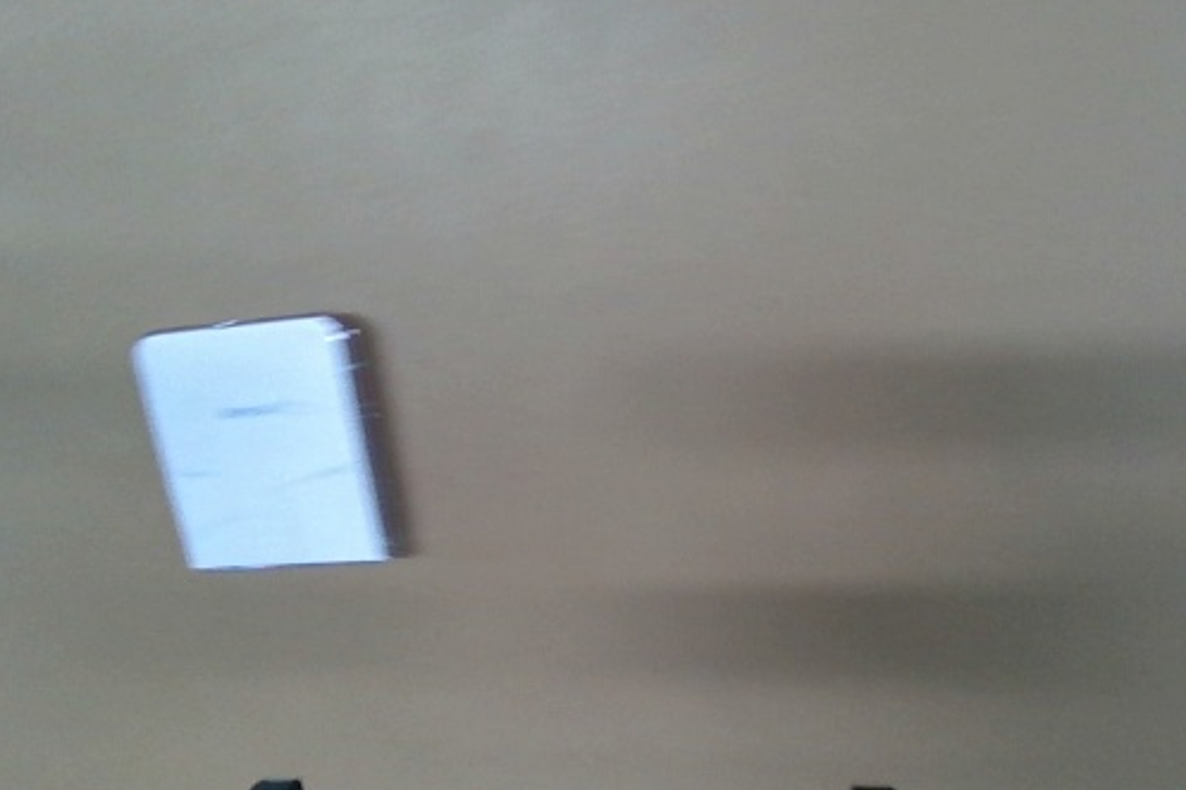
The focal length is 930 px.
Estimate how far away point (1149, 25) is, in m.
0.257
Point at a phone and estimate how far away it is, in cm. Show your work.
Pixel: (266, 442)
Endpoints: (249, 323), (293, 567)
Size in pixels = sqrt((293 - 249)^2 + (567 - 323)^2) = 248 px
Physical size ≈ 8.2 cm
Distance from the camera = focal length * physical size / size in pixels = 930 * 8.2 / 248 = 30.7 cm
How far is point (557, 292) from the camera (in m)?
0.295
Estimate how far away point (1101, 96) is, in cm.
26.3
